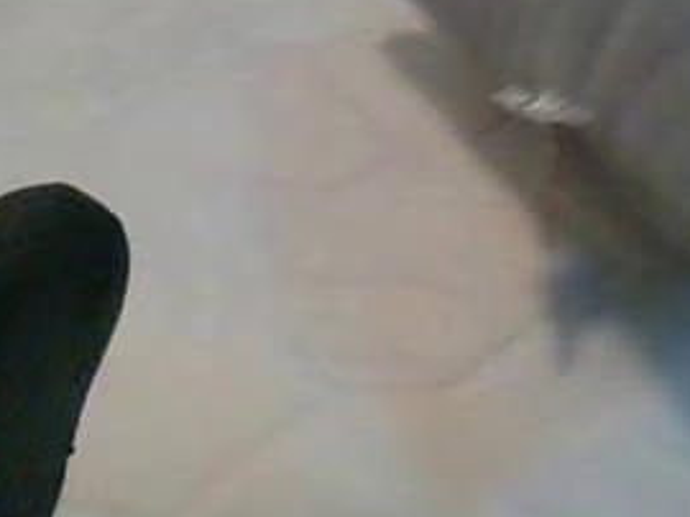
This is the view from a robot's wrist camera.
Of the point at (75,395) and the point at (292,165), which sits deeper in the scene?
the point at (292,165)
How far is the point at (210,198) beyond the point at (397,513) as seen from the camera?
9.1 centimetres
Could you estimate how much farther the point at (330,65) is from the camera than the point at (663,313)?
13.0 centimetres
Compute the depth of the point at (417,495) in camera coordinates.
33.0 centimetres
Estimate the true distance between the point at (292,165) and the point at (663,313).
16.1 centimetres
